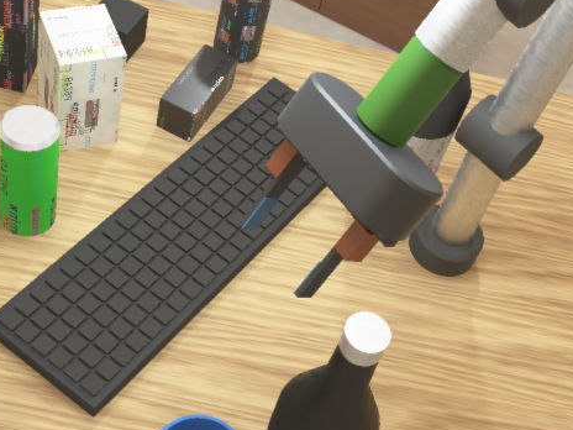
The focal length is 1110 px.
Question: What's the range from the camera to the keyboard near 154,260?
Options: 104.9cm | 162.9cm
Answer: 104.9cm

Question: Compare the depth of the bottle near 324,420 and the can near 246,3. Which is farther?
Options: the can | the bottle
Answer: the can

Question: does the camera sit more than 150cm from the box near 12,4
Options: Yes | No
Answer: No

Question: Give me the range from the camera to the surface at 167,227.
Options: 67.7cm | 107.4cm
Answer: 107.4cm

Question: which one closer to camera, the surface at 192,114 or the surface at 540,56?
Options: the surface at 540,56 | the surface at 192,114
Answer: the surface at 540,56

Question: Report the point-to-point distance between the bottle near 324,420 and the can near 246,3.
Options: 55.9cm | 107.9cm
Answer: 55.9cm

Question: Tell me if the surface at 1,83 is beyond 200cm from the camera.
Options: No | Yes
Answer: No

